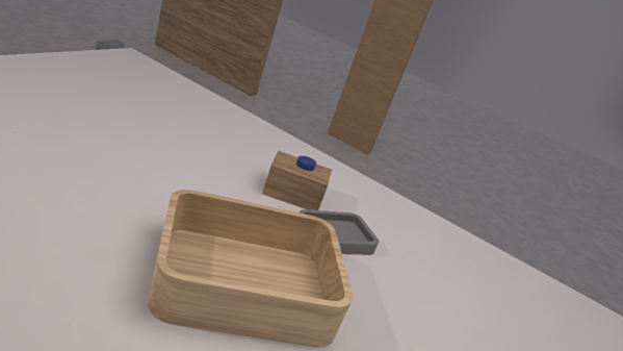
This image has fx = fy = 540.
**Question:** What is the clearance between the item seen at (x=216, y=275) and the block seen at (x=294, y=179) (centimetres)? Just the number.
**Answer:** 9.9

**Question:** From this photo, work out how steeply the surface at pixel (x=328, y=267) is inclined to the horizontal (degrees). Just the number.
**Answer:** 90

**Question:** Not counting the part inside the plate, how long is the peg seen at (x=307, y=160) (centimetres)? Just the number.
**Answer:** 0.9

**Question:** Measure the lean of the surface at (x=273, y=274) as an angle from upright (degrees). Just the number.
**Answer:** 90

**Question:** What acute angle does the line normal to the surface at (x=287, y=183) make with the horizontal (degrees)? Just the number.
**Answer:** 0

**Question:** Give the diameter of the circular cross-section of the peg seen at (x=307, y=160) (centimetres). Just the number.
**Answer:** 2.6

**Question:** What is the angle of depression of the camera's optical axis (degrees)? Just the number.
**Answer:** 25

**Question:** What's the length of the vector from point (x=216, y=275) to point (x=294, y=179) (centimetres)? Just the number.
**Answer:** 20.0

